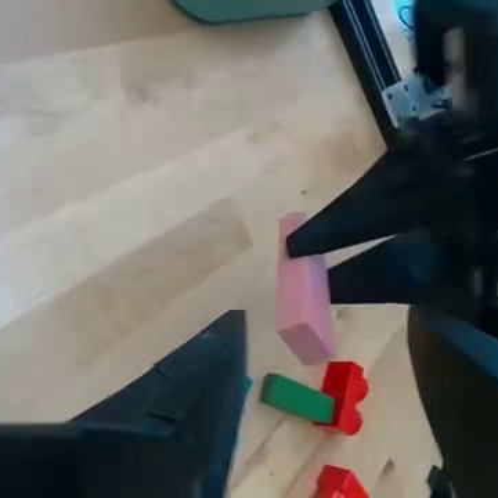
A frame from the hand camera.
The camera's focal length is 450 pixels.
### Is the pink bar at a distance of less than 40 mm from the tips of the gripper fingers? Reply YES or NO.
NO

